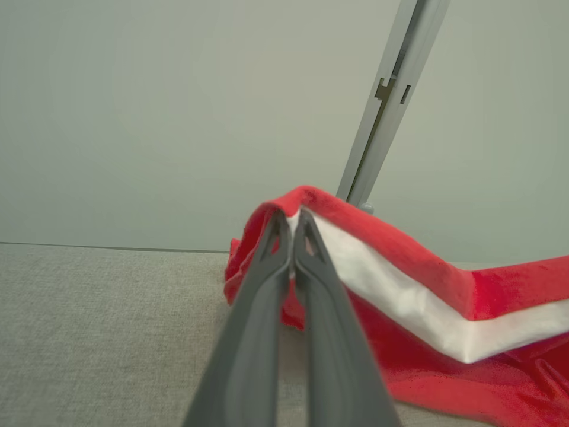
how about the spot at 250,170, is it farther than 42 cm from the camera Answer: Yes
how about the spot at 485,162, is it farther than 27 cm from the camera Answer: Yes
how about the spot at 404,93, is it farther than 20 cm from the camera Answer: Yes
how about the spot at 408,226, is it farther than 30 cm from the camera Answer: Yes
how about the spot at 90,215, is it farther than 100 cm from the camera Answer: No
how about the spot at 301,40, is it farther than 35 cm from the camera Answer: Yes
